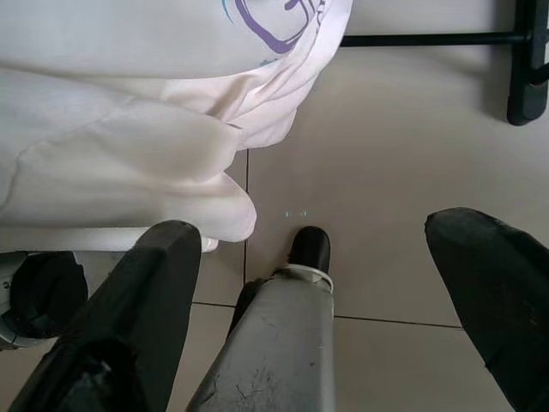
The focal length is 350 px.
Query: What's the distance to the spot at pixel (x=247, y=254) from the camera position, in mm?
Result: 657 millimeters.
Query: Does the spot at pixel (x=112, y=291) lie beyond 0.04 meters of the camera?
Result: Yes
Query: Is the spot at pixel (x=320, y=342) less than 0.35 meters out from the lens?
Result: Yes
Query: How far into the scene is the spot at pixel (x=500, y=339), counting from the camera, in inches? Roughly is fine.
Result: Somewhere near 3 inches.
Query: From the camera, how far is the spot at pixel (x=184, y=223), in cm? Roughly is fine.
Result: The spot at pixel (x=184, y=223) sits about 10 centimeters away.
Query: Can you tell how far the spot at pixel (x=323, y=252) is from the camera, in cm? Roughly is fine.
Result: I'd estimate 60 centimeters.
